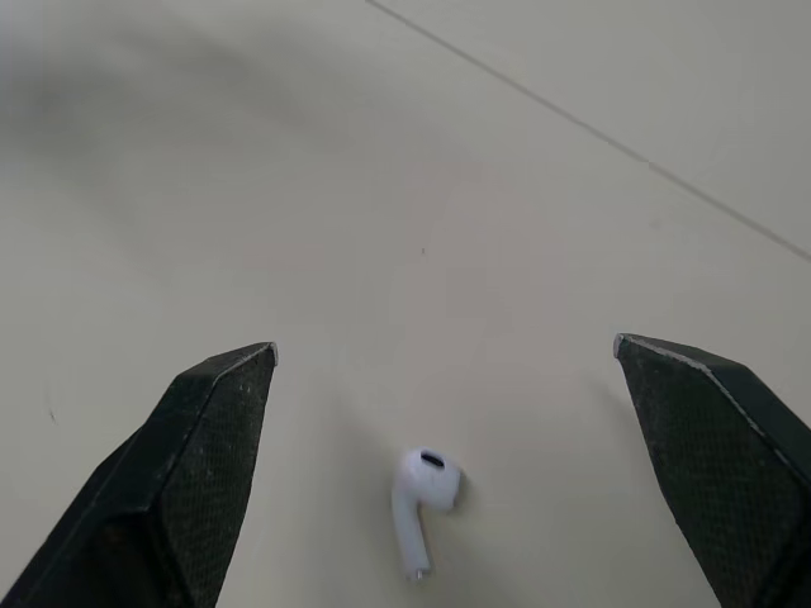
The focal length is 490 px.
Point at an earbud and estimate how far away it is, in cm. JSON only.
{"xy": [422, 494], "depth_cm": 12.9}
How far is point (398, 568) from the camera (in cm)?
11.9
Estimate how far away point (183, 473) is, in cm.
6.1
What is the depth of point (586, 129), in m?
0.220
